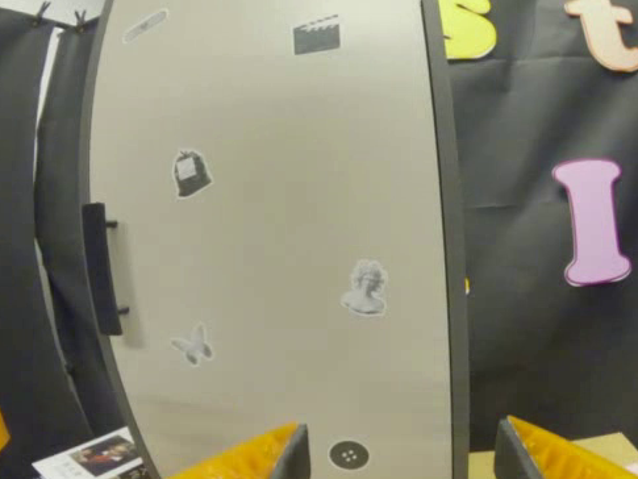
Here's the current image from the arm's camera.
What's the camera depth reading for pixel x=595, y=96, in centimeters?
77.6 centimetres
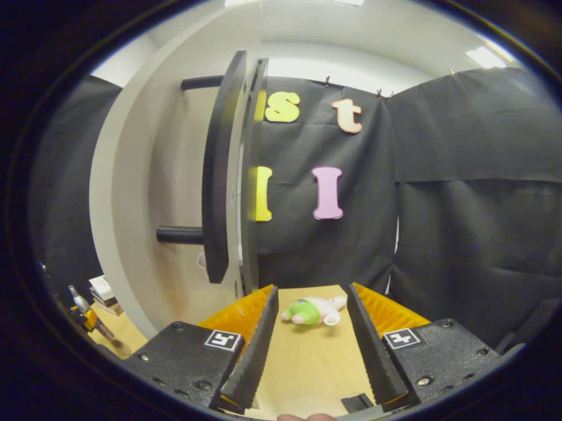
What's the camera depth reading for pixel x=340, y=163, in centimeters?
95.8 centimetres
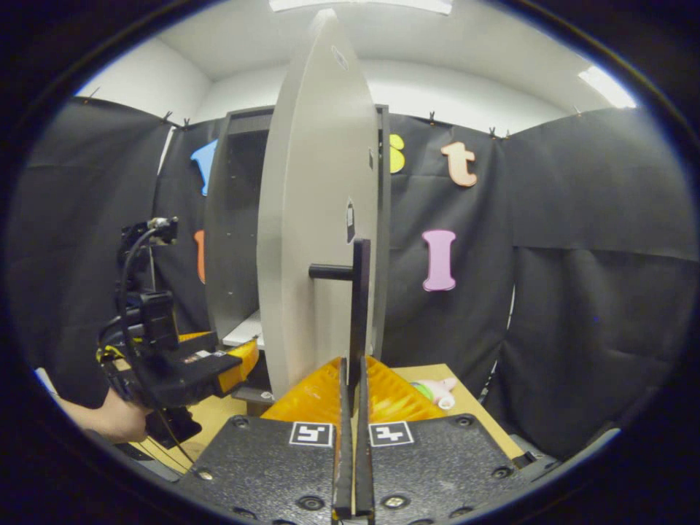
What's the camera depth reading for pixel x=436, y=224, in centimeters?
101.8 centimetres
